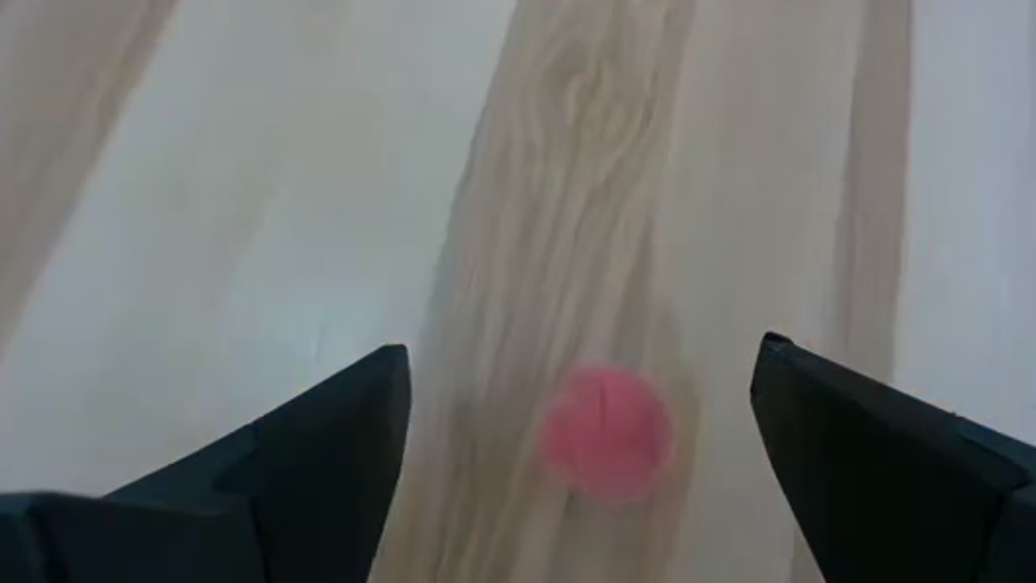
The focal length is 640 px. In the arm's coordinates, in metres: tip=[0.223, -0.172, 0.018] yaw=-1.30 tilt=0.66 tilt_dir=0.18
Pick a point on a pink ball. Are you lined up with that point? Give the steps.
Pink ball: pixel (604, 439)
Going straight down, the gripper lands at: (555, 390)
Gap right in the picture ≈ 0.010 m
Gap up in the picture ≈ -0.011 m
Picture right, in the arm's axes = (cos(yaw), sin(yaw)) = (cos(-1.30), sin(-1.30)) = (0.267, -0.964)
Picture up, in the arm's axes = (-sin(yaw), cos(yaw)) = (0.964, 0.267)
Move = gap right × picture right + gap up × picture up = 0.010 × (0.267, -0.964) + (-0.011) × (0.964, 0.267) = (-0.008, -0.013) m
New position = tip + move = (0.223, -0.172) + (-0.008, -0.013) = (0.215, -0.185) m
Length of the move = √((-0.008)² + (-0.013)²) = 0.015 m
Lined up (within 0.02 m)? 0.015 < 0.02, so yes
